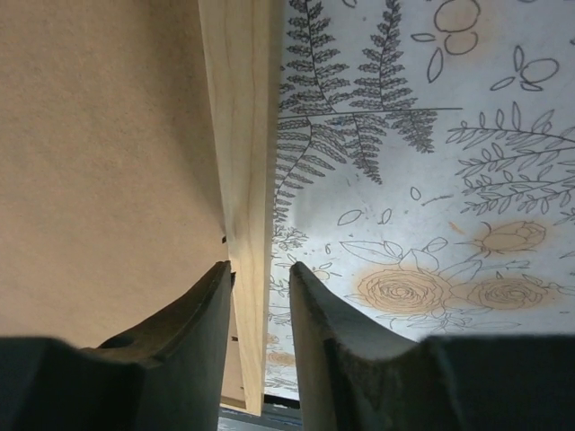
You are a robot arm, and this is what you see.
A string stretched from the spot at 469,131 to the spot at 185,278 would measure 148 millimeters.
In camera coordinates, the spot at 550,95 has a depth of 97 millimeters.
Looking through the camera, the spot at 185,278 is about 200 millimeters away.
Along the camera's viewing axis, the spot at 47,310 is 292 millimeters out.
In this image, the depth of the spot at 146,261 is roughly 194 millimeters.
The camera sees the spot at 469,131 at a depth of 109 millimeters.
